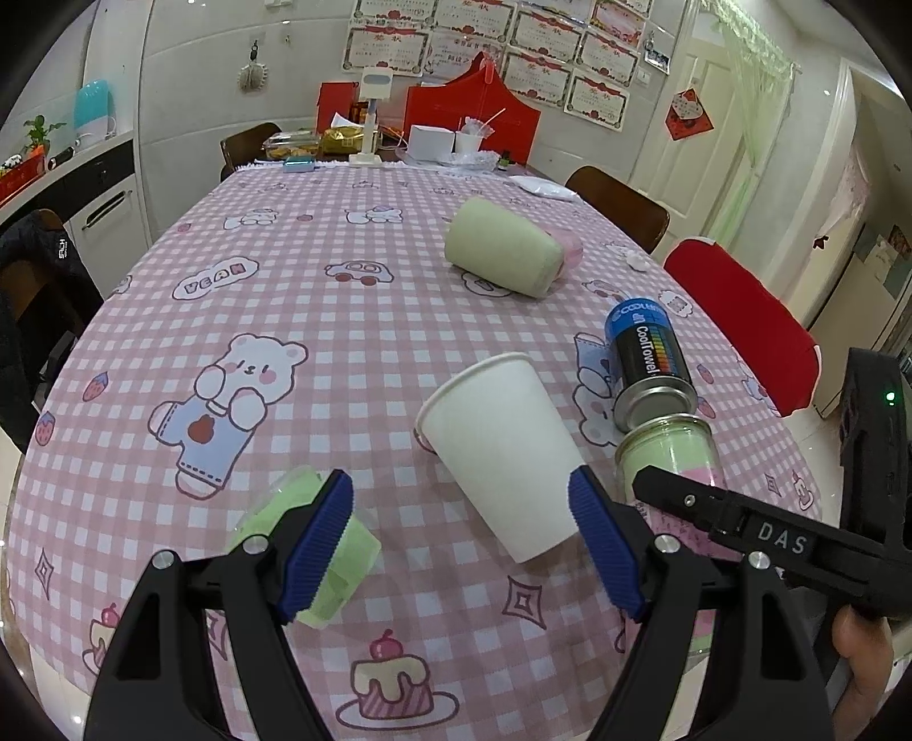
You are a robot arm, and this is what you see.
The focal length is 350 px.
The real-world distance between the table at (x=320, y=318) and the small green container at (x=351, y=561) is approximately 8.2 inches.
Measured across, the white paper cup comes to 2.2 inches.
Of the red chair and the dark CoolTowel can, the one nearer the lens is the dark CoolTowel can.
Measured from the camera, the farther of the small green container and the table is the table.
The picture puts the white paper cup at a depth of 5.9 inches.
